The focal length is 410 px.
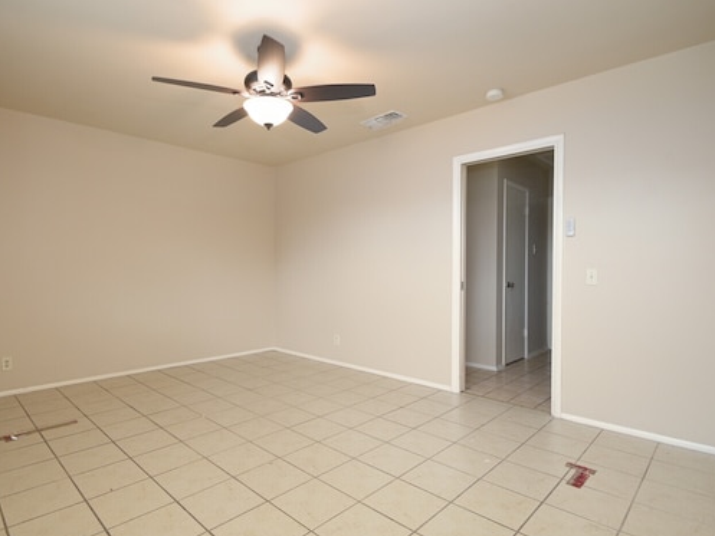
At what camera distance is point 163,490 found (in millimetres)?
2102

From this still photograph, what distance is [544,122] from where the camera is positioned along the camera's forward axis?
3.35m

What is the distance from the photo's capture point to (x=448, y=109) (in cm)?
371

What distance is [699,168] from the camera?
274 centimetres

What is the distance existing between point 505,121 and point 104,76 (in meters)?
3.22

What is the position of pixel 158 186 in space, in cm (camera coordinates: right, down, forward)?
(-229, -94, 452)

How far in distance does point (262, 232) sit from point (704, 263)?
4.59m

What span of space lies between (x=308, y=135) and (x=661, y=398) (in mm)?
3733

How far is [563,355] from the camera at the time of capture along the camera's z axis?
327 cm

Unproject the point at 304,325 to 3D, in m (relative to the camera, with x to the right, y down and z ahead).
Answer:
(-0.72, 0.76, 5.36)

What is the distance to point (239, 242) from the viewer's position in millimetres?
5354

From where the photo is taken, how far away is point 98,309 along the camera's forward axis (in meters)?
4.08

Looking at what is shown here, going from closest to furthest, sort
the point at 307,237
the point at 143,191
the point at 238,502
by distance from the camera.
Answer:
the point at 238,502 → the point at 143,191 → the point at 307,237

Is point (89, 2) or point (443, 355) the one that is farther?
point (443, 355)

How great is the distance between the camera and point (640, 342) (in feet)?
9.67

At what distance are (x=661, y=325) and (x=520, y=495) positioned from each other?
1.57 metres

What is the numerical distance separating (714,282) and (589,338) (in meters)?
0.81

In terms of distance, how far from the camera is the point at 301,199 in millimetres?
5396

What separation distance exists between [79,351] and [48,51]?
2.79 m

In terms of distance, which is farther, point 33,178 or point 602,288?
point 33,178

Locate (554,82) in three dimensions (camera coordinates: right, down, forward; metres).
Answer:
(1.49, -1.42, 3.21)

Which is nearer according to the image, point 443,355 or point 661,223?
point 661,223

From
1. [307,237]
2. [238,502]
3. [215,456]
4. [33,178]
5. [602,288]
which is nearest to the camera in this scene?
[238,502]
